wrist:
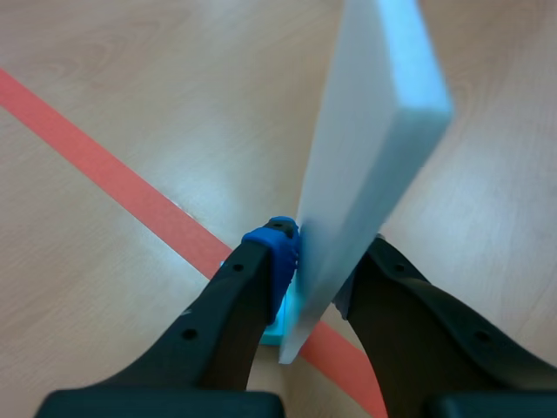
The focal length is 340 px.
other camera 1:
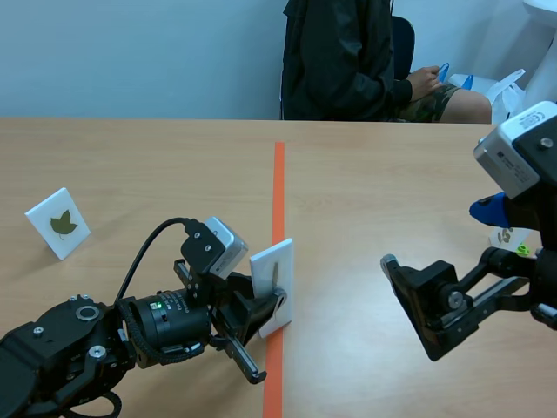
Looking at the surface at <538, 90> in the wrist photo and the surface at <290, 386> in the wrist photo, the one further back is the surface at <538, 90> in the wrist photo.
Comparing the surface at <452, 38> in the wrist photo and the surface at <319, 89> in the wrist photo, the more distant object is the surface at <452, 38> in the wrist photo.
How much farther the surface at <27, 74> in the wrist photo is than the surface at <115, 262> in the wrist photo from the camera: 5.4 centimetres.
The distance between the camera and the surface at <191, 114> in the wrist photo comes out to 21.6 centimetres.
